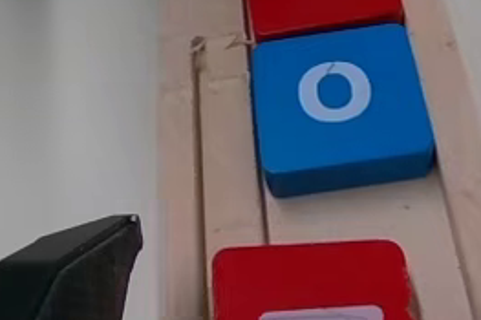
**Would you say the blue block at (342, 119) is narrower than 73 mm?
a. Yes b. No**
a

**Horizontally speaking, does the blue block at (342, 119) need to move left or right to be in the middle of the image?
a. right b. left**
b

